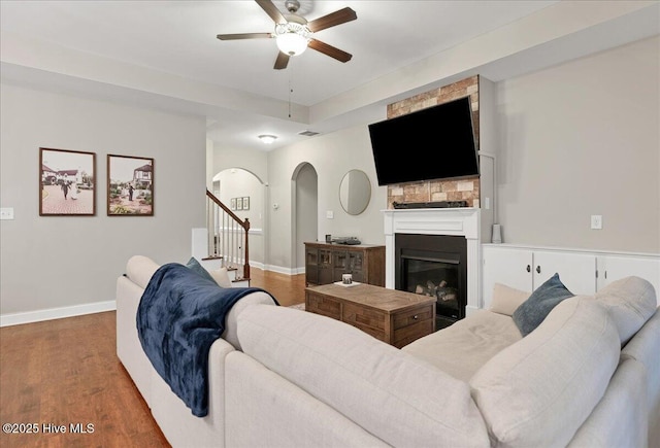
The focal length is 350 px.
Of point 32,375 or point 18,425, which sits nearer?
point 18,425

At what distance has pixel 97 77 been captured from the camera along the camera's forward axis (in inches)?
143

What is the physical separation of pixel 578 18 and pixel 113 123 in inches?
190

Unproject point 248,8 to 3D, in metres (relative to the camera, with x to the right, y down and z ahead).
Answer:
(-0.67, -1.75, 2.87)

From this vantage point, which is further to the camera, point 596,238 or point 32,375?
point 596,238

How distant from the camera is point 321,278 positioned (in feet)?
18.2

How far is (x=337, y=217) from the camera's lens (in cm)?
609

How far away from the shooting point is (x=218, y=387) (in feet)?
3.88

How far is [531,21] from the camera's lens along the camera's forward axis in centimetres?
302

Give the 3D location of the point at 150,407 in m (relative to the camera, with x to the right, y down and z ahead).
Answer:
(-1.00, 1.02, 1.97)

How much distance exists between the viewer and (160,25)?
310 centimetres

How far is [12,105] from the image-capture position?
3.69 m

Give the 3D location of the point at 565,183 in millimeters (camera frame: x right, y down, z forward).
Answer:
(2216, -378, 3320)

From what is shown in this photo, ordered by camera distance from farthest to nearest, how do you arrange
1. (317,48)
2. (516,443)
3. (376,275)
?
1. (376,275)
2. (317,48)
3. (516,443)

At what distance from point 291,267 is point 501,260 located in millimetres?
4405

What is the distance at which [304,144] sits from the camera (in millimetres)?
6648

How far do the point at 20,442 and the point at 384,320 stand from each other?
2.10 m

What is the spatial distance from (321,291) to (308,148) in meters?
4.05

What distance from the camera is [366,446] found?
707 millimetres

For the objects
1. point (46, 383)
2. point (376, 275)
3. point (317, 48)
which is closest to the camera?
point (46, 383)

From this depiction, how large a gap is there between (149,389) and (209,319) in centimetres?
106

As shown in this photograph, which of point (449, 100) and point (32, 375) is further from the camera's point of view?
point (449, 100)

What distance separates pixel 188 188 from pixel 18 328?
7.63 feet
